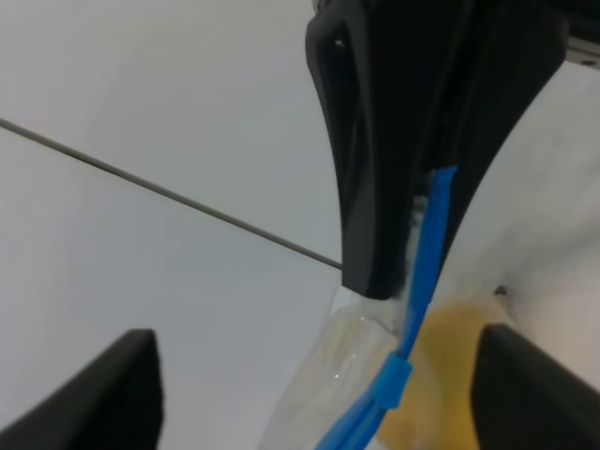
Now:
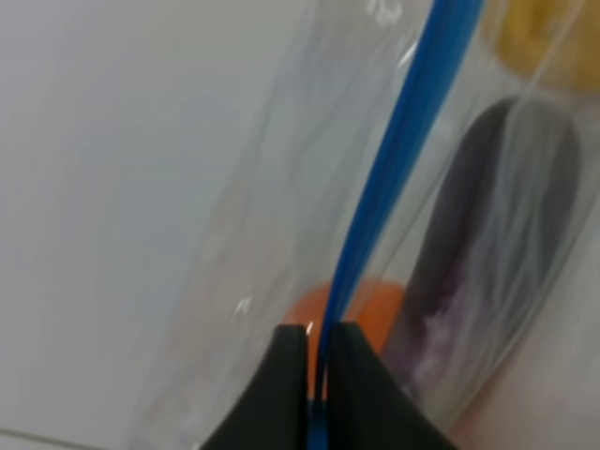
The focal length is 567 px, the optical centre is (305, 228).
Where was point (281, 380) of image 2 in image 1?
on the gripper
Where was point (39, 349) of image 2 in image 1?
out of view
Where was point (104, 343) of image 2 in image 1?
out of view
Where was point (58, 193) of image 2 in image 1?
out of view
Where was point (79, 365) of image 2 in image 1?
out of view
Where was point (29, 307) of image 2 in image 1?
out of view
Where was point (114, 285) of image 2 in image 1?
out of view
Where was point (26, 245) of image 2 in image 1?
out of view
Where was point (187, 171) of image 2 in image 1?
out of view
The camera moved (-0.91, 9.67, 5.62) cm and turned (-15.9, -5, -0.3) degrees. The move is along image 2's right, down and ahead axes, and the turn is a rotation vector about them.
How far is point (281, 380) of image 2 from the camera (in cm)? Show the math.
Match in image 1: it moves with the camera, so can't triangulate
Depth ≈ 9.7 cm
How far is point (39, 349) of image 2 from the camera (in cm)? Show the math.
Match in image 1: out of view, so can't triangulate
Depth ≈ 37.4 cm
